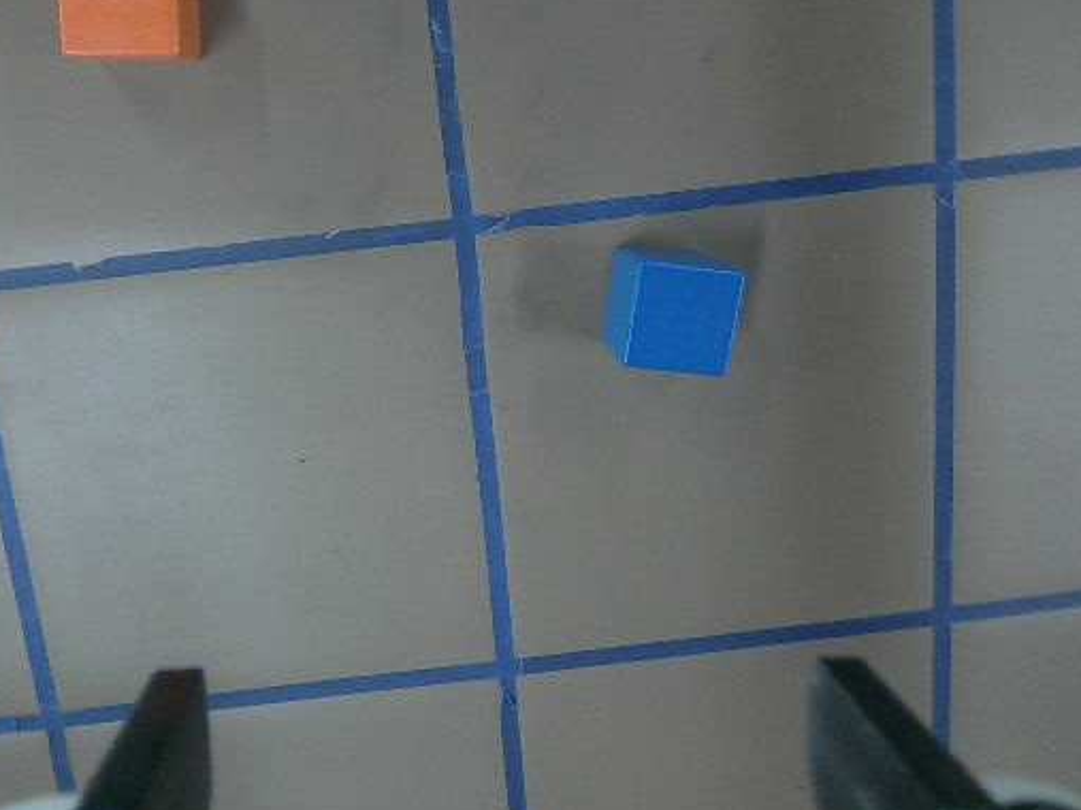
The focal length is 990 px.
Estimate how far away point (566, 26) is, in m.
0.469
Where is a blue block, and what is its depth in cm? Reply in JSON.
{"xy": [672, 308], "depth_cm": 44.9}
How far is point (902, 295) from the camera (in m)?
0.501
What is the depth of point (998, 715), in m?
0.554
